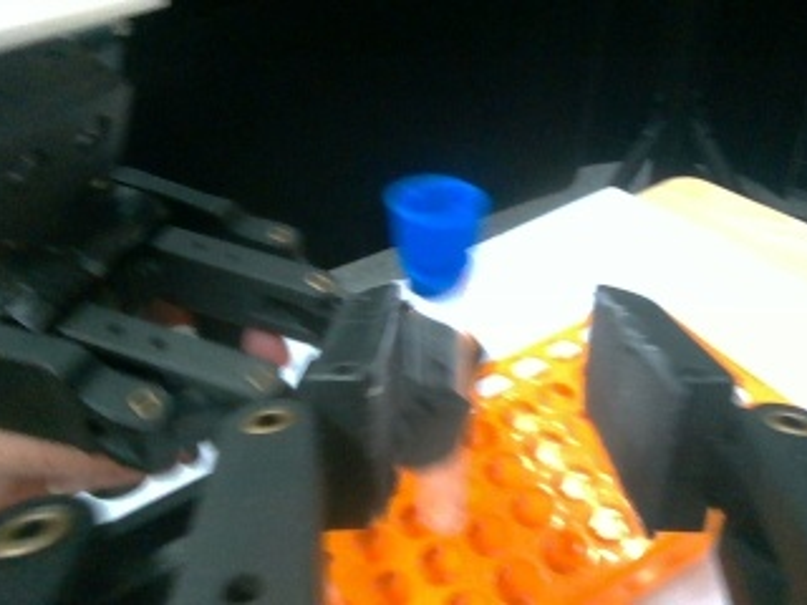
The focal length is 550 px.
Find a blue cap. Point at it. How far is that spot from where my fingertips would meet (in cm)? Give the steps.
Where the fingertips would meet: pixel (483, 344), depth: about 11.2 cm
Blue cap: pixel (435, 205), depth: about 9.7 cm
Ahead = object depth - fingertip depth = 9.7 - 11.2 = -1.5 cm
Right of the fingertips: about -1.0 cm
Down from the fingertips: about -2.6 cm
Distance = sqrt(ahead^2 + right^2 + down^2) = sqrt((-1.5)^2 + (-1.0)^2 + (-2.6)^2) = 3.2 cm
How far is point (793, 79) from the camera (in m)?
1.211
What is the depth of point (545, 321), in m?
0.390
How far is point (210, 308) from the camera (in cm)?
15.3
